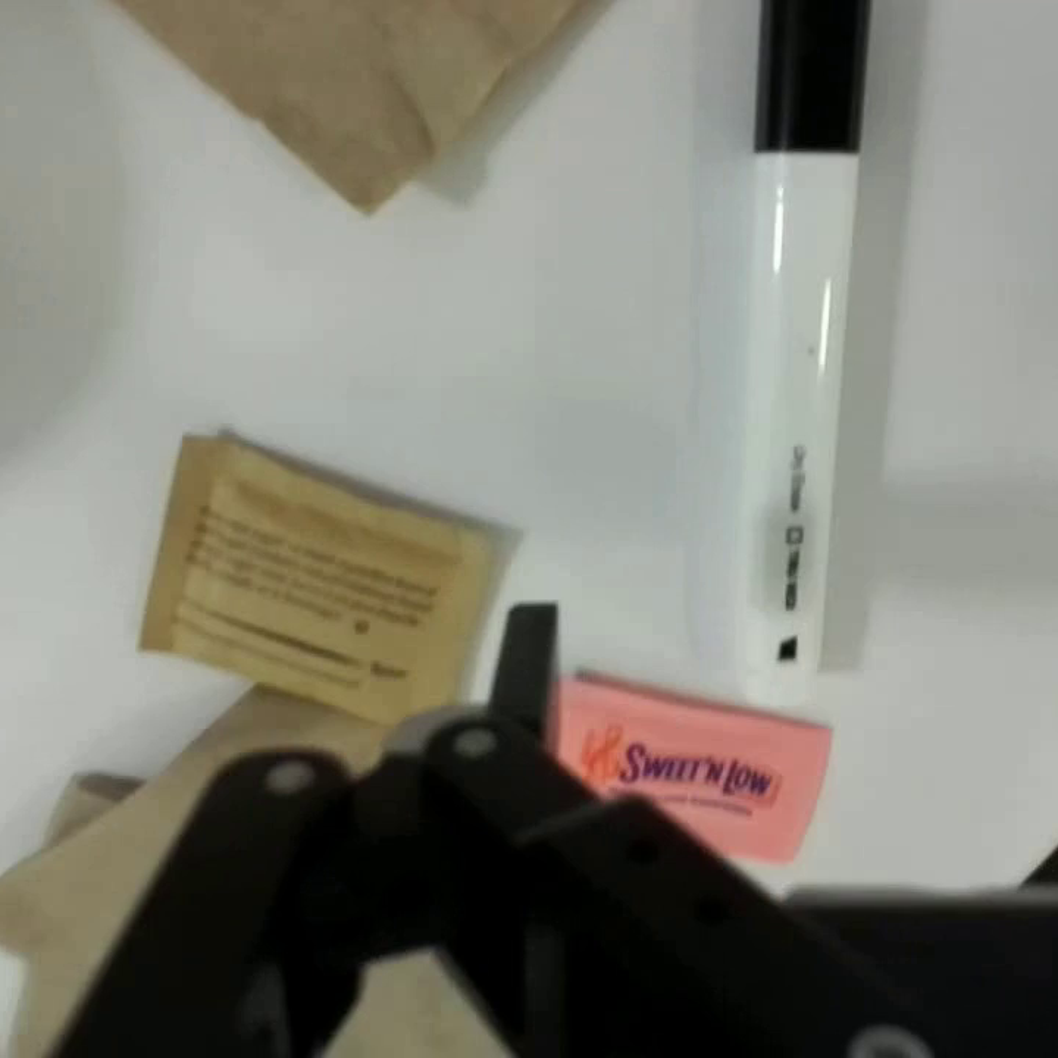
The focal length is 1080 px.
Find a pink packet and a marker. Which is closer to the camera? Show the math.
Pink packet: pixel (719, 761), depth ≈ 22.9 cm
Marker: pixel (811, 78), depth ≈ 18.0 cm
Compare the depths: 18.0 < 22.9
Answer: marker
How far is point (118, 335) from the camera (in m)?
0.197
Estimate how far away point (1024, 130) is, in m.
0.196
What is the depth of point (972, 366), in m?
0.208
